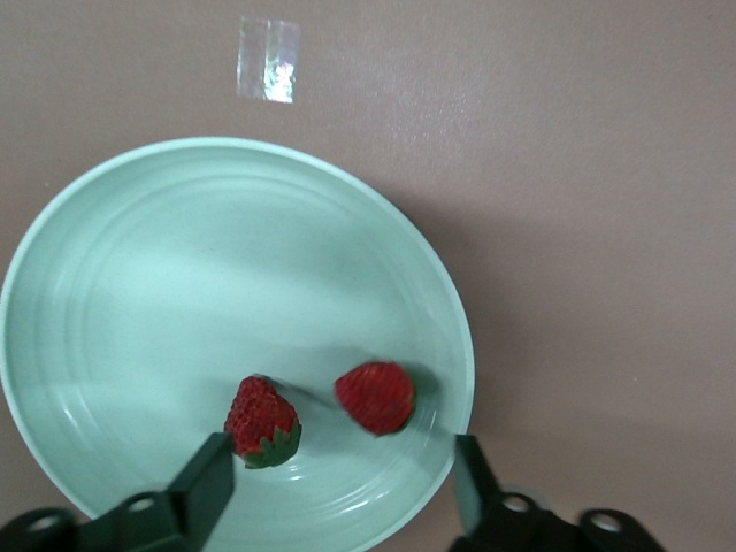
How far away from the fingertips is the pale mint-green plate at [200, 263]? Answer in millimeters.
99mm
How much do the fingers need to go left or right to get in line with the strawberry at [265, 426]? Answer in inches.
1.3in to the left
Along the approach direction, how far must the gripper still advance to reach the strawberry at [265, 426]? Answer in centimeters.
2.0cm
